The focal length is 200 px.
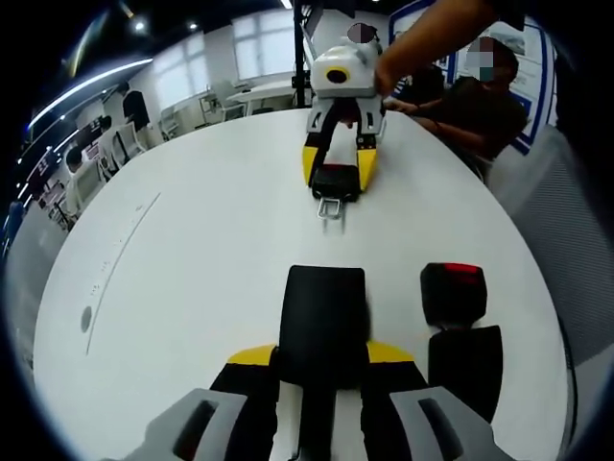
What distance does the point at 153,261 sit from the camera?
179 mm

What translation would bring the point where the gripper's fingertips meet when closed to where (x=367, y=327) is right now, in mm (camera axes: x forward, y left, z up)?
(14, -32, 2)

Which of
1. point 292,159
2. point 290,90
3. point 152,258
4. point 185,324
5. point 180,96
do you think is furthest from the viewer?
point 180,96

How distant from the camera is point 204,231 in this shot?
0.662 feet

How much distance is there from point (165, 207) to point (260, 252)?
20.3 centimetres

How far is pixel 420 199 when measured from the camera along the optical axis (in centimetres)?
21.5

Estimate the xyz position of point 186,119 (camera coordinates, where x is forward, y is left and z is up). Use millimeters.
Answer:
(2708, 2443, 2370)

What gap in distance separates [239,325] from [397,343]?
0.114 metres

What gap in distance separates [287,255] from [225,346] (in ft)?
0.297

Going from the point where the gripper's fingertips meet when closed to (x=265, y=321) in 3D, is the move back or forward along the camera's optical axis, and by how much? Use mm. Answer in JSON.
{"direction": "forward", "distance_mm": 21}

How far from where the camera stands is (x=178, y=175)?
12.47 inches

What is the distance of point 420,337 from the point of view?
119 millimetres

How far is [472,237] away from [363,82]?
0.214 meters

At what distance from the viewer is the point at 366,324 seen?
0.131m

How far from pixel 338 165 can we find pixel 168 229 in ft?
0.748

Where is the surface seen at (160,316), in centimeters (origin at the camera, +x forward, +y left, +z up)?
(13.7, 14.1, -6.5)

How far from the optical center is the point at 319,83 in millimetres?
187

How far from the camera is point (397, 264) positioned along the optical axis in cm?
16.1

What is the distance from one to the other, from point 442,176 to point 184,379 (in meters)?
0.385

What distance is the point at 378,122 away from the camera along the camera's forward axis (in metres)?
0.200

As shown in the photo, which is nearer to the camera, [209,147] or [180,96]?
[209,147]

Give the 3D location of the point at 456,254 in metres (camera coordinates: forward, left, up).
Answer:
(0.162, -0.134, -0.008)

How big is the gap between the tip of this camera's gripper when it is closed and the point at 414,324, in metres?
0.069

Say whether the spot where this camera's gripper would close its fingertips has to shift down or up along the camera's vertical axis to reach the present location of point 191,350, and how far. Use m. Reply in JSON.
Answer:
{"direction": "down", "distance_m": 0.022}

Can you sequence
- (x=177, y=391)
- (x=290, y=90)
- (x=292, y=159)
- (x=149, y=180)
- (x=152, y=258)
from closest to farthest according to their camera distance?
(x=177, y=391) → (x=152, y=258) → (x=292, y=159) → (x=149, y=180) → (x=290, y=90)

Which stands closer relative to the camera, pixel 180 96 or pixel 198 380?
pixel 198 380
